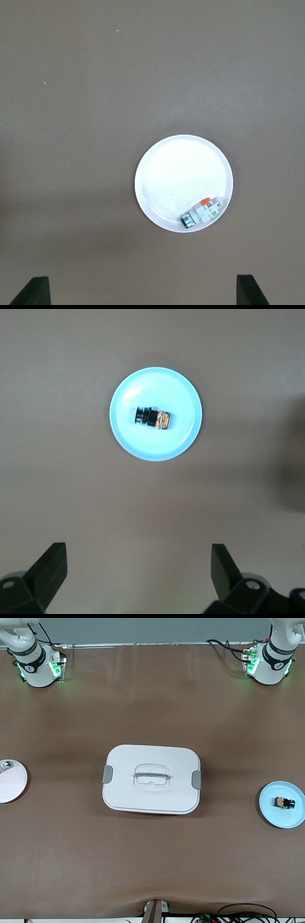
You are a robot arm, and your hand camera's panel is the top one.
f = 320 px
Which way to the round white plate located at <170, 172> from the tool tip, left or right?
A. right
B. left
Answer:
A.
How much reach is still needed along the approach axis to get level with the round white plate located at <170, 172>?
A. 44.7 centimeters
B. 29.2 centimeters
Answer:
A.
